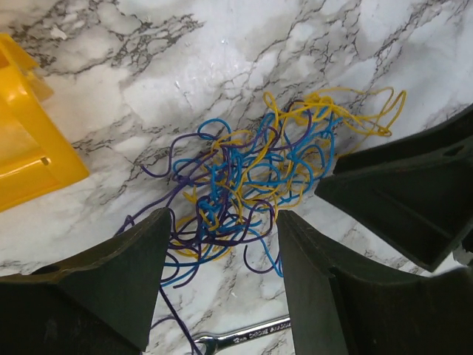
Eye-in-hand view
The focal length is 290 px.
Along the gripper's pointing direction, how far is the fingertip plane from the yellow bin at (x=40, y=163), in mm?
~17 mm
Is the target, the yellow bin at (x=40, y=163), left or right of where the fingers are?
Left
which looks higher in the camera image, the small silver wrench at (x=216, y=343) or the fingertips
The fingertips
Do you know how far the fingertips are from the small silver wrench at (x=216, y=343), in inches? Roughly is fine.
~6 in
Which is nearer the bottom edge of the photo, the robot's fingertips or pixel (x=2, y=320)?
Pixel (x=2, y=320)
